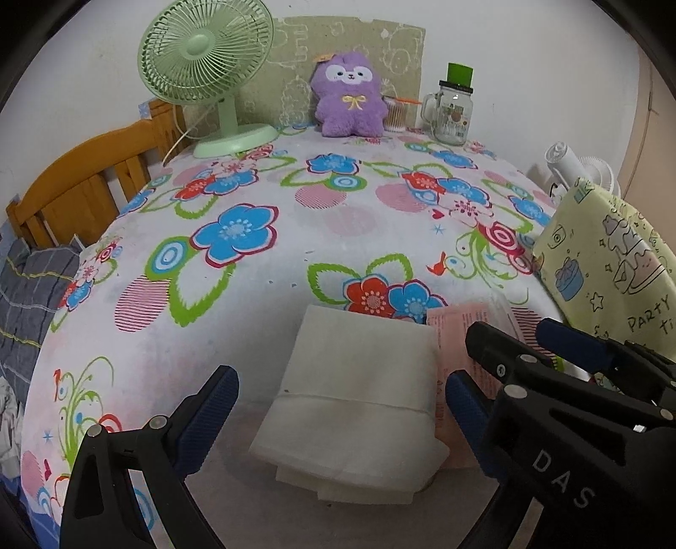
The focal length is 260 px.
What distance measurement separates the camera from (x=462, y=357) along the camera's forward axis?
12.1 centimetres

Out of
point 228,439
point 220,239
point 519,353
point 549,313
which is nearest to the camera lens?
point 519,353

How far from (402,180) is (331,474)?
1.006 ft

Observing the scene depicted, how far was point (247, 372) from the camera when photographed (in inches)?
5.23

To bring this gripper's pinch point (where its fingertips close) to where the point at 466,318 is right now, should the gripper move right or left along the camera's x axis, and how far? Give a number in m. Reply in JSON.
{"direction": "right", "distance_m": 0.072}

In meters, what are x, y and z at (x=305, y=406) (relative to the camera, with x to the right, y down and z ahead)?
(-0.014, 0.043, 0.094)

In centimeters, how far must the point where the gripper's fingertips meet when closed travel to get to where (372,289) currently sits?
6.2

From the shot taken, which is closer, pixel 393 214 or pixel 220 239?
pixel 220 239

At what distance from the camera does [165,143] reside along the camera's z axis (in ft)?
1.397

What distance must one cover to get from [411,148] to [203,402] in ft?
1.521

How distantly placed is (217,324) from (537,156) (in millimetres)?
973

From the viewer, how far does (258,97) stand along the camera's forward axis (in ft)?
1.440

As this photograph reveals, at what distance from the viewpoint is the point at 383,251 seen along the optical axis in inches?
7.85

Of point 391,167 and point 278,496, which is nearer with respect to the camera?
point 278,496

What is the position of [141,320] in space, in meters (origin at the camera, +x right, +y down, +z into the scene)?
(-0.147, 0.019, 0.151)

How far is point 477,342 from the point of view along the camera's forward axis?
0.109 m

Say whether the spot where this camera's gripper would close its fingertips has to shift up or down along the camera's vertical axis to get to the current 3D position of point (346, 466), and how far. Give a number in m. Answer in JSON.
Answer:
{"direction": "down", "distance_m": 0.026}

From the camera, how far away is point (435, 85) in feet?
1.465

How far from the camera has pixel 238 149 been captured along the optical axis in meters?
0.374

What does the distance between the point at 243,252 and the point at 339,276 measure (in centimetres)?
8.3

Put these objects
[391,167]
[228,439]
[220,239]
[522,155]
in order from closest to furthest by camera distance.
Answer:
[228,439], [220,239], [391,167], [522,155]

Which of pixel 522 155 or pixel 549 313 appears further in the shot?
pixel 522 155

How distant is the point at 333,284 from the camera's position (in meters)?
0.176

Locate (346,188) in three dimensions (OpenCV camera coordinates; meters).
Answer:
(0.006, -0.116, 0.269)

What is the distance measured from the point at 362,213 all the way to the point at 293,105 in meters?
0.443

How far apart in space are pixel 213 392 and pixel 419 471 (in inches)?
3.34

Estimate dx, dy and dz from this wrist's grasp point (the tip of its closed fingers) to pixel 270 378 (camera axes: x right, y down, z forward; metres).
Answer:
(-0.038, 0.010, 0.001)
